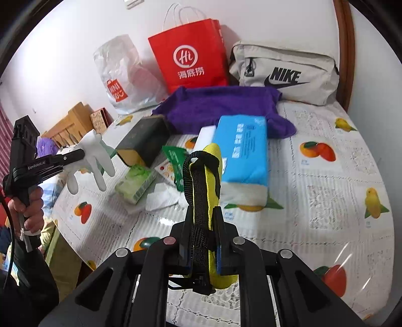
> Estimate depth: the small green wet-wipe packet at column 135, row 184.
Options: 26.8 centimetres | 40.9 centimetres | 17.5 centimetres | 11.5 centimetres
26.8 centimetres
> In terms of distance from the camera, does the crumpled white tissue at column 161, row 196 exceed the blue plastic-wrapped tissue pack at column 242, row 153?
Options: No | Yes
Yes
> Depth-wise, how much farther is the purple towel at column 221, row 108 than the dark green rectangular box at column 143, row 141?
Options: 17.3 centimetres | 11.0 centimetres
11.0 centimetres
